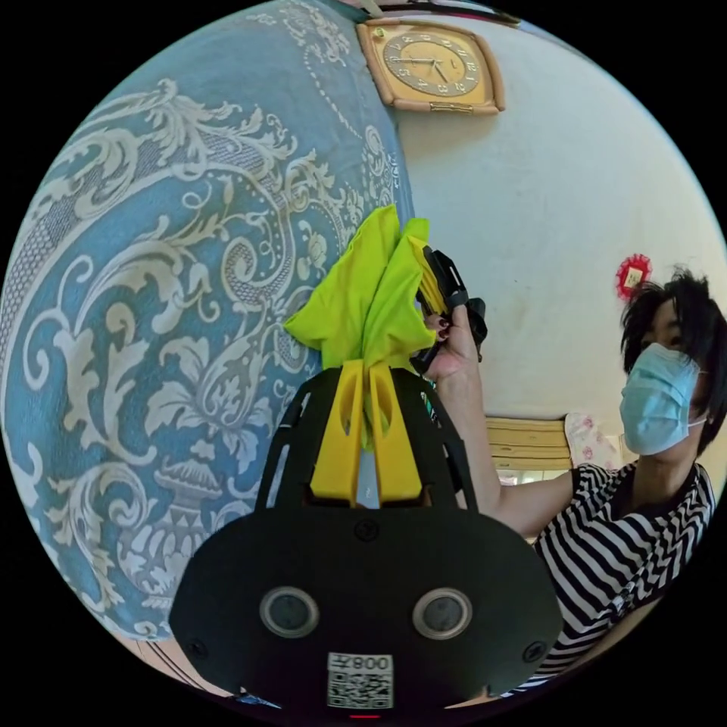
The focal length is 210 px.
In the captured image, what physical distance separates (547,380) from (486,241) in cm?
127.9

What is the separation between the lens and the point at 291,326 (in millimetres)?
168

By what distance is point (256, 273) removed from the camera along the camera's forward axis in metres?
0.132

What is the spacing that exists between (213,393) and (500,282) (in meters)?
1.134

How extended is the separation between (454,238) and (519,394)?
148.2cm

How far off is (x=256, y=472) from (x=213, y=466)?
0.137ft

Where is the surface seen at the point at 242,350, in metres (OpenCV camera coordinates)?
(-0.084, -0.013, 0.130)

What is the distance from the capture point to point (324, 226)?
0.205 meters

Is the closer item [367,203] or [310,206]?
[310,206]

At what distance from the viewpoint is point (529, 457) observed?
1592 mm

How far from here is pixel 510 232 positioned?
2.082 feet

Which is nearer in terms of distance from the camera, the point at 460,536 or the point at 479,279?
the point at 460,536

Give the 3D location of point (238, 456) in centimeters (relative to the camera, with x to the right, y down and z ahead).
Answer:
(-9.1, 6.1, 12.7)

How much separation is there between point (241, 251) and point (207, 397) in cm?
9.7

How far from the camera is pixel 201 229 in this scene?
8.1 centimetres

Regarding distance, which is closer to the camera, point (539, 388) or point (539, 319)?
point (539, 319)

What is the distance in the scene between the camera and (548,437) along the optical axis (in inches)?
63.14

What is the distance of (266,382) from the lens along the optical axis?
0.505 feet

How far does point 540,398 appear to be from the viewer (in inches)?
60.65

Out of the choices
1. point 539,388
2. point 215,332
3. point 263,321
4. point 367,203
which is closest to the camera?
point 215,332

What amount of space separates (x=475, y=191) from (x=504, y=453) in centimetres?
209.5

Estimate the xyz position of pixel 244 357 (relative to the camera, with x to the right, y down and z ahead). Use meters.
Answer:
(-0.084, -0.008, 0.132)

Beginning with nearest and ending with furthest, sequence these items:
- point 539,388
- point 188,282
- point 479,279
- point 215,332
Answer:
point 188,282 < point 215,332 < point 479,279 < point 539,388
